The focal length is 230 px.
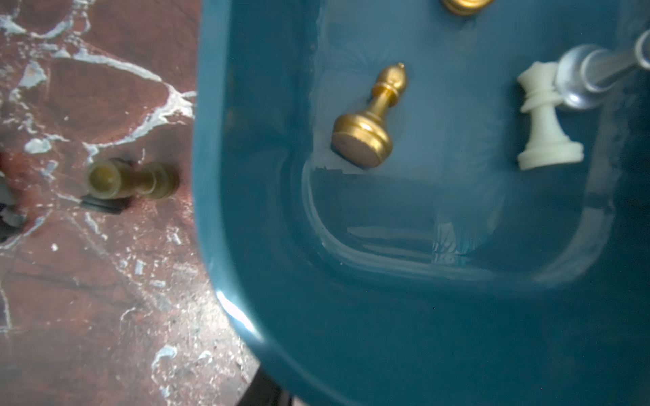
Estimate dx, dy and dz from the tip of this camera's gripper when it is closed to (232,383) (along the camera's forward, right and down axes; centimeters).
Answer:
(2.1, -4.5, 3.7)

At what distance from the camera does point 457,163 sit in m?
0.105

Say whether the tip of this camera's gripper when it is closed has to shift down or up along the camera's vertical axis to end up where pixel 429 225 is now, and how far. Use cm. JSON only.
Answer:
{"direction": "up", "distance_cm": 3.9}

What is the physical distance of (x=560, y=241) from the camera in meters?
0.102

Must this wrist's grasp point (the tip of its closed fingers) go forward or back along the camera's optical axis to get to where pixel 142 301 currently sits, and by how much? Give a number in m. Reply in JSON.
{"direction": "forward", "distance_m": 0.021}

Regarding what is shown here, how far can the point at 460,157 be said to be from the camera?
105 mm

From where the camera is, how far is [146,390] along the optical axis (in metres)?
0.118

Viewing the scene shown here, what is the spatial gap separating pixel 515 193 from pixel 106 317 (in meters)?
0.207

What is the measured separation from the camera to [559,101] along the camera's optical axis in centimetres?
9.7

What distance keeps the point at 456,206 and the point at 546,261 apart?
1.80 inches

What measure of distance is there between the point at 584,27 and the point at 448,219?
98 millimetres

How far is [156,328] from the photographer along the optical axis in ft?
0.381

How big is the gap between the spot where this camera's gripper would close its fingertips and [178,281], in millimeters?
75

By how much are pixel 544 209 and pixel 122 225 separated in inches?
7.90

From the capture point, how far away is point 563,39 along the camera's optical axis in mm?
101

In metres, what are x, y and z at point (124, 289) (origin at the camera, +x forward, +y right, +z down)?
(0.116, -0.098, 0.042)

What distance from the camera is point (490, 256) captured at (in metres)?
0.104

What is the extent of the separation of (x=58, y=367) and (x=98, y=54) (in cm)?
15.0

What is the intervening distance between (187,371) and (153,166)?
0.097 m

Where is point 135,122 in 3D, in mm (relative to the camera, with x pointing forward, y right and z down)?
(112, -90, -35)

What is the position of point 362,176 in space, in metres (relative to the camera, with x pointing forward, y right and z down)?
(0.104, 0.020, -0.010)

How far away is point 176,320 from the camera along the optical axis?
0.380 feet
